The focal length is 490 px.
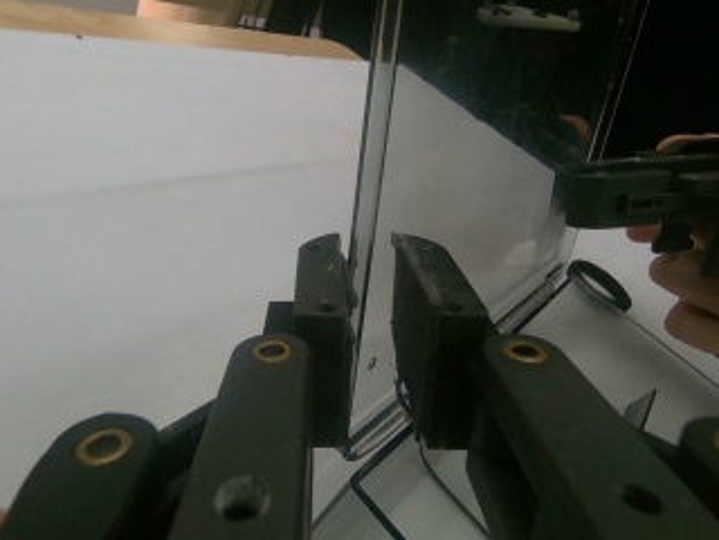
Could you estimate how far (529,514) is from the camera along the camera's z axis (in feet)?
0.224

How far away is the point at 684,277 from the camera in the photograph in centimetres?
26.2

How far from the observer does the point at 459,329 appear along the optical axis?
0.259 feet

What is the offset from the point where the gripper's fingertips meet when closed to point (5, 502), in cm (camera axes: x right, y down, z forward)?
(-8.8, 5.5, 0.0)

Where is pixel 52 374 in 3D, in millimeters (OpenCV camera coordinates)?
(-94, 32, 141)

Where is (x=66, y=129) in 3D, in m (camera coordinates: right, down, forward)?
(-0.148, -0.071, 0.233)

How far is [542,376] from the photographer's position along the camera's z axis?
0.224ft

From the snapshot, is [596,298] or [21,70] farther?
[596,298]

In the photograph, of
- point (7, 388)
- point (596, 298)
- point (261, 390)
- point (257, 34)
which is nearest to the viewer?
point (261, 390)

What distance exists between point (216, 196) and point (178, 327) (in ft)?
0.304

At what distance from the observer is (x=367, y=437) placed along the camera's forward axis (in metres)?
0.106

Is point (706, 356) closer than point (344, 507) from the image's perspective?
No

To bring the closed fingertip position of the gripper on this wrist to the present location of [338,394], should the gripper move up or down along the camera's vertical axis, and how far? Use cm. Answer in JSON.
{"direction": "down", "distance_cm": 1.9}

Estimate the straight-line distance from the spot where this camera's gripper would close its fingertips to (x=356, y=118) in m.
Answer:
0.328

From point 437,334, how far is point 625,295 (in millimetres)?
326

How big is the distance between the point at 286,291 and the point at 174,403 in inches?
3.01

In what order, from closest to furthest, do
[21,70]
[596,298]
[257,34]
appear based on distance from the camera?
[21,70], [596,298], [257,34]

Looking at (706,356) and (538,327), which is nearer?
(538,327)

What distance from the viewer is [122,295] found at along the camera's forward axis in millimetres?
174

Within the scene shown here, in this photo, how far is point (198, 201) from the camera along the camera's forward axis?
0.237 metres

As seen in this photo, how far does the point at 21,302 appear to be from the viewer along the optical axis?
0.153m

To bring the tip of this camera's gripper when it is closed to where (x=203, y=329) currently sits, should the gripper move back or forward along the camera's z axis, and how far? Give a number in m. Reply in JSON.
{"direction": "forward", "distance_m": 0.068}

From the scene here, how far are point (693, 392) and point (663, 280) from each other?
8.2cm

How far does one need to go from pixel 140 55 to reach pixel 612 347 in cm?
36.6

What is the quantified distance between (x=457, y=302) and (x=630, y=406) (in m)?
0.230

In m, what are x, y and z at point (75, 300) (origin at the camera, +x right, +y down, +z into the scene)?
(-0.100, 0.011, 0.164)

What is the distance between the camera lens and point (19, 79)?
9.75 inches
